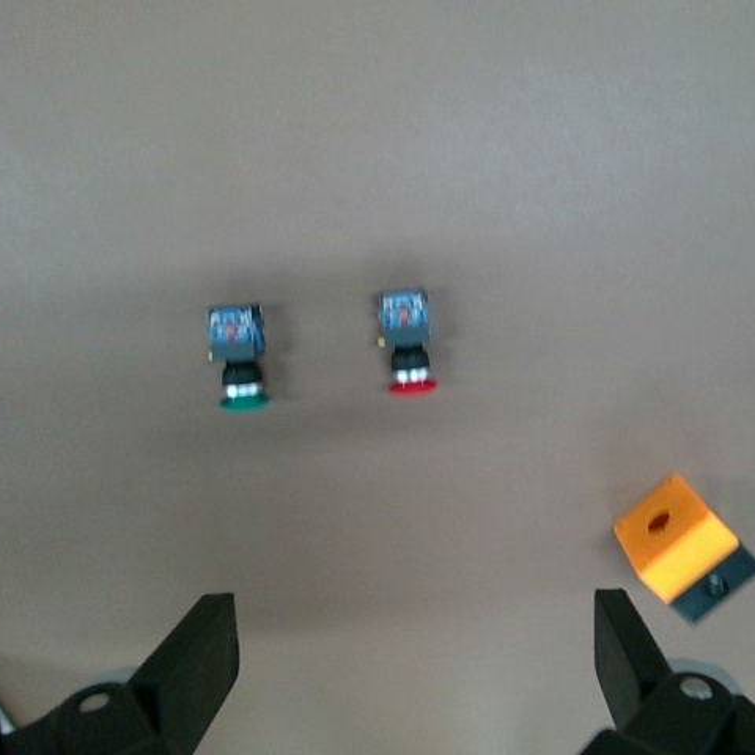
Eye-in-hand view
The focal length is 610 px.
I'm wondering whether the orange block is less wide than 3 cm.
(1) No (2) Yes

1

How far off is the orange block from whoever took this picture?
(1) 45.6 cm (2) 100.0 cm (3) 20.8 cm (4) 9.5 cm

1

